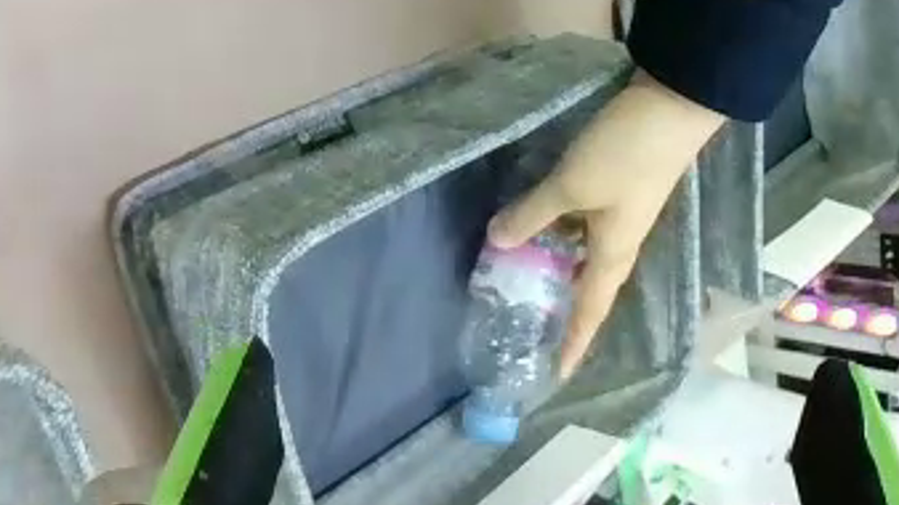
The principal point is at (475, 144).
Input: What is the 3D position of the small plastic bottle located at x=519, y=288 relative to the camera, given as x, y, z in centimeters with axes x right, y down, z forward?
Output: (2.4, 7.6, 50.5)
